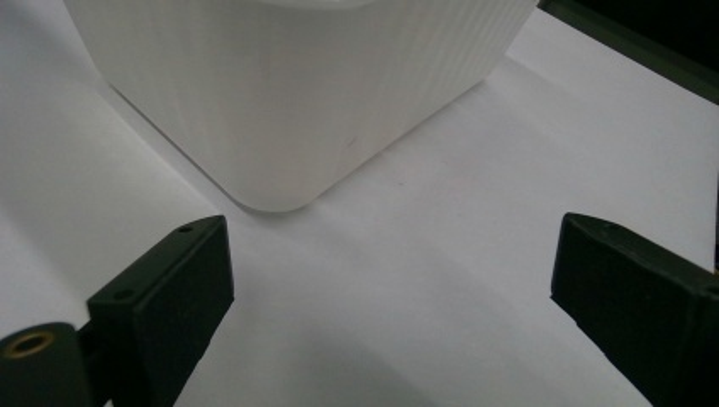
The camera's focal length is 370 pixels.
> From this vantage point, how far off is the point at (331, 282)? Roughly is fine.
I'd say 15 cm.
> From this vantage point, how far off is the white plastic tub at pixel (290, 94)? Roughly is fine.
I'd say 10 cm.
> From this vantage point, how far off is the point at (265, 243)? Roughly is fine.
I'd say 15 cm.
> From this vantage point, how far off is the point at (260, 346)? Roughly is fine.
I'd say 13 cm.
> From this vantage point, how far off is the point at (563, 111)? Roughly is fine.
I'd say 28 cm.
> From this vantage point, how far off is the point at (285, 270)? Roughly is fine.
I'd say 15 cm.
